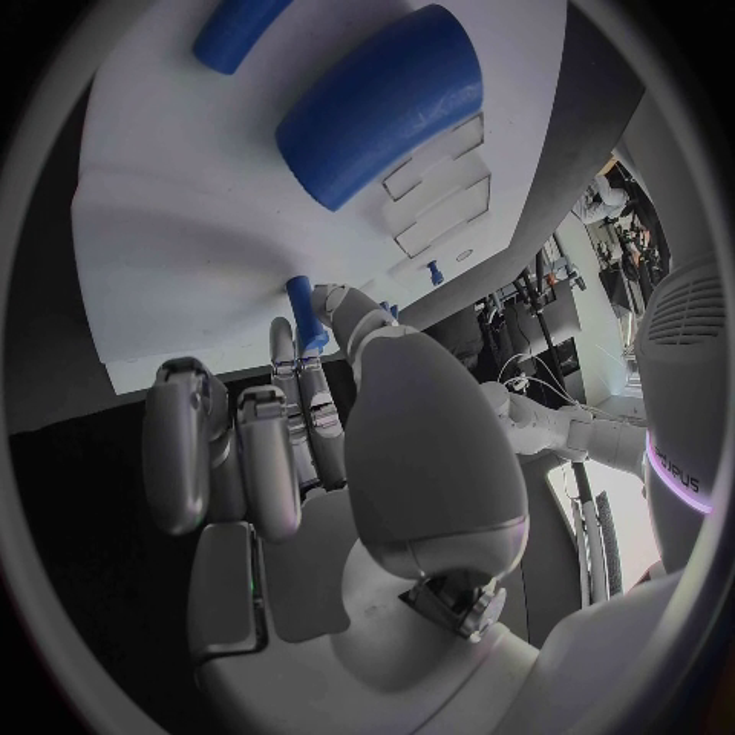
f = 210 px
**Question:** Which sits in front relative to the camera, the surface at column 256, row 215 or the surface at column 421, row 259? Answer in a sentence.
**Answer:** Between the surface at column 256, row 215 and the surface at column 421, row 259, the one more in the foreground is the surface at column 256, row 215.

**Question:** Which is closer to the camera if you compare the surface at column 371, row 202 and the surface at column 250, row 348? Answer in a sentence.
**Answer:** Between the surface at column 250, row 348 and the surface at column 371, row 202, the nearer to the camera turns out to be the surface at column 371, row 202.

**Question:** Give me the range from the camera to the surface at column 290, row 204. Answer in a sentence.
**Answer:** Along the camera's viewing axis, the surface at column 290, row 204 is 0.078 metres out.

**Question:** How far is the surface at column 202, row 284 from where the picture was taken? Answer in a sentence.
**Answer:** Measured from the camera, the surface at column 202, row 284 is 0.082 metres away.

